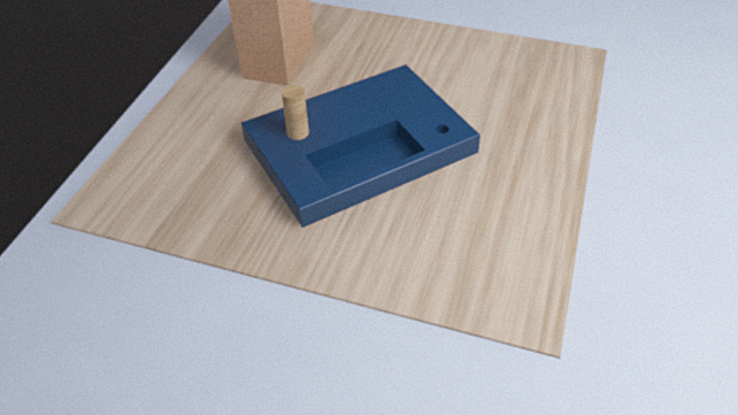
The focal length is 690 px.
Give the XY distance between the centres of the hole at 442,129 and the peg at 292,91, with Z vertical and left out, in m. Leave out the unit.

0.10

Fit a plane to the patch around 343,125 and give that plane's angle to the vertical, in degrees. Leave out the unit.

90

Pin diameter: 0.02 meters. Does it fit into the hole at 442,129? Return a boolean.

False

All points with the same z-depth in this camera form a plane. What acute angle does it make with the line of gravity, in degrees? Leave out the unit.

47

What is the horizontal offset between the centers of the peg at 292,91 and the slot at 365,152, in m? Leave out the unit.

0.05

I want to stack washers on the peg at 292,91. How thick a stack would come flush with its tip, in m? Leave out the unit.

0.03

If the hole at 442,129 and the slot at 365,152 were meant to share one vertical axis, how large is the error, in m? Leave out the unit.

0.06

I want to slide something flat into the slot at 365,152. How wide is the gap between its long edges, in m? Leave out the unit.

0.04

